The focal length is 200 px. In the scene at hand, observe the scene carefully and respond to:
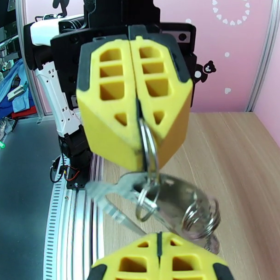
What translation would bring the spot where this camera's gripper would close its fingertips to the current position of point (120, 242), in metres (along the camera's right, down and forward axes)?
(-0.062, 0.196, 0.333)

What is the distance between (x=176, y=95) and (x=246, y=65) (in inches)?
33.96

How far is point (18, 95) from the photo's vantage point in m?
0.785

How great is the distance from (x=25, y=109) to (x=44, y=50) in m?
0.557

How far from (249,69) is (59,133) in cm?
82.1

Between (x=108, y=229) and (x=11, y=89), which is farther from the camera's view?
(x=11, y=89)

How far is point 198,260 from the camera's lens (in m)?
0.063

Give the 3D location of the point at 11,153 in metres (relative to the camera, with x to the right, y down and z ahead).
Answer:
(-0.510, 0.048, 0.628)

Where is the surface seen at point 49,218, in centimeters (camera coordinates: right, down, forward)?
(-25.5, 21.2, 45.7)

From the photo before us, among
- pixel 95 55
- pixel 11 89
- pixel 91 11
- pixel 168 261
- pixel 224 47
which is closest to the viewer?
pixel 168 261

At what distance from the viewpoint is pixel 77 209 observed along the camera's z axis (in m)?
0.484

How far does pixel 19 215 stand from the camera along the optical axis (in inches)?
17.80

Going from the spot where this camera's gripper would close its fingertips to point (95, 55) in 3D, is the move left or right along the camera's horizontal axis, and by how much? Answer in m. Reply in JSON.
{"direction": "left", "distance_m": 0.033}

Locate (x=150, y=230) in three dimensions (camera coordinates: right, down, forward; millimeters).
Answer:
(22, 223, 445)

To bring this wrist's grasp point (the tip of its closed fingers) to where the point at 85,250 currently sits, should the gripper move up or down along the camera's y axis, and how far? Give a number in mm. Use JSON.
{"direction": "down", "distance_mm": 214}

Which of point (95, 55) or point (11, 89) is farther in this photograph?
point (11, 89)

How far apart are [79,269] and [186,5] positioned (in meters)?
0.881

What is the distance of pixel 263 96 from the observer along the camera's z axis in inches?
30.38

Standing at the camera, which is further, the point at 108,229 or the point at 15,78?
the point at 15,78

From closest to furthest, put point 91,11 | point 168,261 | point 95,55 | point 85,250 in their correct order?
point 168,261 → point 95,55 → point 91,11 → point 85,250

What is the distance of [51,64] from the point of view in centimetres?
40.5

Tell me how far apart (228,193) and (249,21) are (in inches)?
27.28

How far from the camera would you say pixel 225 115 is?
801mm

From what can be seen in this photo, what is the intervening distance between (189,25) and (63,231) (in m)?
0.507

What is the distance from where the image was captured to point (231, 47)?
26.74 inches

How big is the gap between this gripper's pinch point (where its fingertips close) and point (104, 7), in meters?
0.152

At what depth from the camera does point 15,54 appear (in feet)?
2.256
